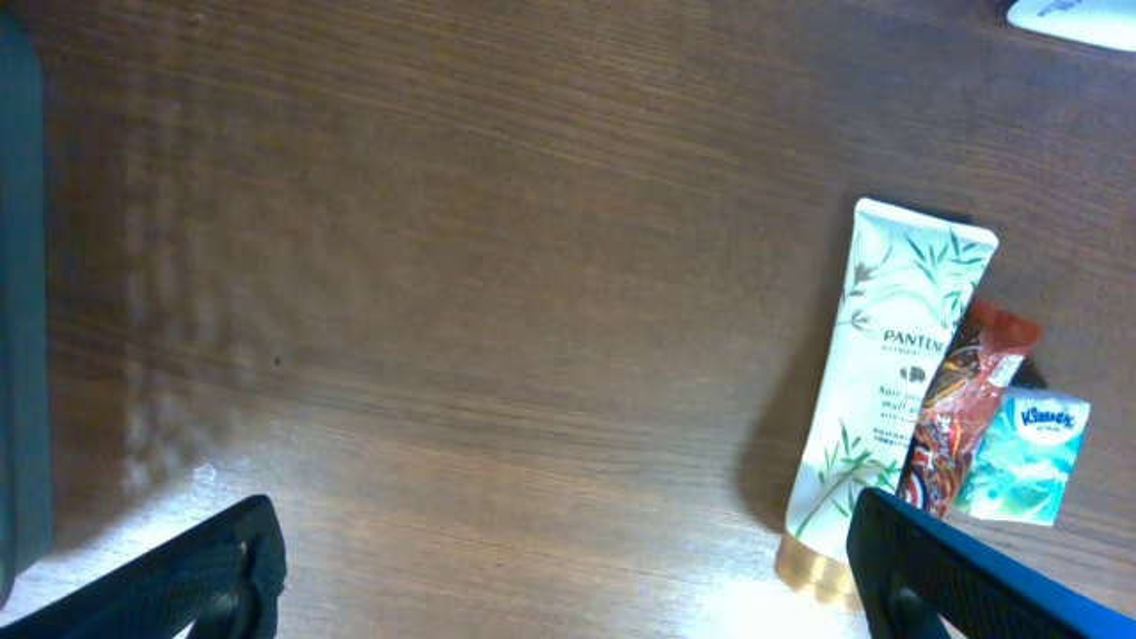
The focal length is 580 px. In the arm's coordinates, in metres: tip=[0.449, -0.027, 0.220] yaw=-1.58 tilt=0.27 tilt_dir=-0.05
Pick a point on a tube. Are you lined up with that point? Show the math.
Tube: pixel (916, 256)
Spot straight below the gripper: (564, 303)
Offset right in the picture ≈ 0.182 m
Offset up in the picture ≈ 0.031 m
Picture right, in the arm's axes = (cos(yaw), sin(yaw)) = (cos(-1.58), sin(-1.58)) = (-0.009, -1.000)
Picture up, in the arm's axes = (-sin(yaw), cos(yaw)) = (1.000, -0.009)
Move = offset right × picture right + offset up × picture up = 0.182 × (-0.009, -1.000) + 0.031 × (1.000, -0.009) = (0.029, -0.182) m
Goal = tip + move = (0.449, -0.027) + (0.029, -0.182) = (0.478, -0.209) m
Length of the move = √(0.029² + (-0.182)²) = 0.184 m
Lined up (within 0.02 m)? 0.184 ≥ 0.02, so no
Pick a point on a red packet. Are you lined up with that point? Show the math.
Red packet: pixel (996, 338)
Spot straight below the gripper: (564, 303)
Offset right in the picture ≈ 0.222 m
Offset up in the picture ≈ -0.010 m
Picture right, in the arm's axes = (cos(yaw), sin(yaw)) = (cos(-1.58), sin(-1.58)) = (-0.009, -1.000)
Picture up, in the arm's axes = (-sin(yaw), cos(yaw)) = (1.000, -0.009)
Move = offset right × picture right + offset up × picture up = 0.222 × (-0.009, -1.000) + (-0.010) × (1.000, -0.009) = (-0.012, -0.222) m
Goal = tip + move = (0.449, -0.027) + (-0.012, -0.222) = (0.437, -0.249) m
Length of the move = √((-0.012)² + (-0.222)²) = 0.222 m
Lined up (within 0.02 m)? 0.222 ≥ 0.02, so no
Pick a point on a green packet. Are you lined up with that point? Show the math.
Green packet: pixel (1012, 490)
Spot straight below the gripper: (564, 303)
Offset right in the picture ≈ 0.249 m
Offset up in the picture ≈ -0.098 m
Picture right, in the arm's axes = (cos(yaw), sin(yaw)) = (cos(-1.58), sin(-1.58)) = (-0.009, -1.000)
Picture up, in the arm's axes = (-sin(yaw), cos(yaw)) = (1.000, -0.009)
Move = offset right × picture right + offset up × picture up = 0.249 × (-0.009, -1.000) + (-0.098) × (1.000, -0.009) = (-0.100, -0.248) m
Goal = tip + move = (0.449, -0.027) + (-0.100, -0.248) = (0.349, -0.275) m
Length of the move = √((-0.100)² + (-0.248)²) = 0.267 m
Lined up (within 0.02 m)? 0.267 ≥ 0.02, so no
